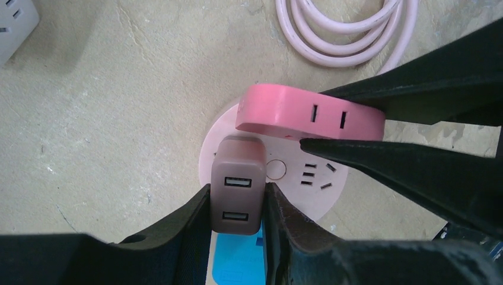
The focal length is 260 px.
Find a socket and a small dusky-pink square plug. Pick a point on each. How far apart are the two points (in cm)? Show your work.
Socket: pixel (19, 18), depth ≈ 13.7 cm
Small dusky-pink square plug: pixel (238, 168), depth ≈ 11.8 cm
Gap in the image plane ≈ 14.4 cm
Depth gap = 13.7 - 11.8 = 1.9 cm
Total distance = sqrt(gap in the image plane^2 + depth gap^2) = sqrt(14.4^2 + 1.9^2) = 14.5 cm
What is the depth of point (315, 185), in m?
0.173
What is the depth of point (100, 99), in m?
0.170
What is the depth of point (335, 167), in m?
0.171
